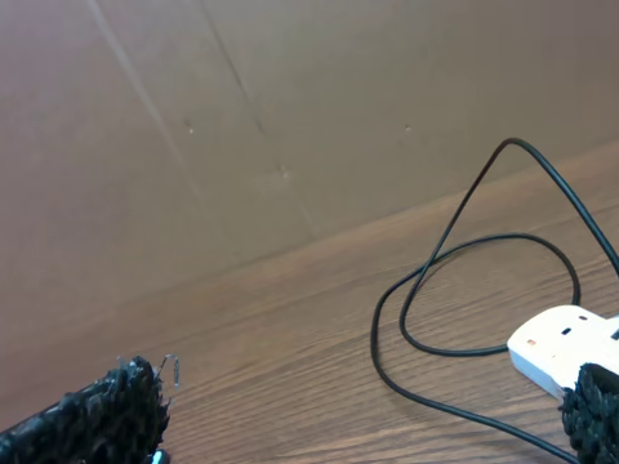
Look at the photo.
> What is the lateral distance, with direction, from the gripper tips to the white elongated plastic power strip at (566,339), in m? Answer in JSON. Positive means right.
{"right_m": 0.134}
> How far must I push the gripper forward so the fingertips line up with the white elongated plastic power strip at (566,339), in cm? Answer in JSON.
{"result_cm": 16.1}
